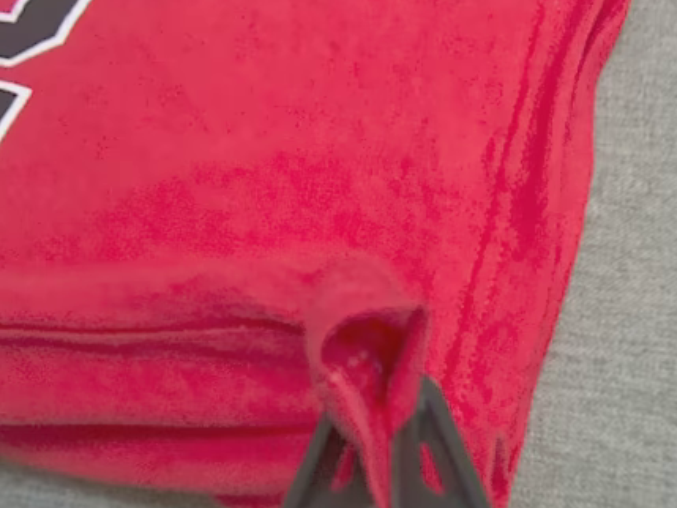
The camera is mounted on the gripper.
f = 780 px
Distance from camera to the spot at pixel (245, 216): does it exceed 7.2 centimetres? yes
Distance from camera to the spot at pixel (90, 199): does it exceed 40 centimetres? no
Distance from camera to the spot at pixel (43, 90): does it exceed 10 centimetres? yes
Distance from camera to the spot at pixel (513, 27): does it exceed 50 centimetres? no
Distance from camera to the spot at pixel (545, 127): does it exceed 40 centimetres? no
Distance from camera to the spot at pixel (294, 149): does it exceed 30 centimetres? no
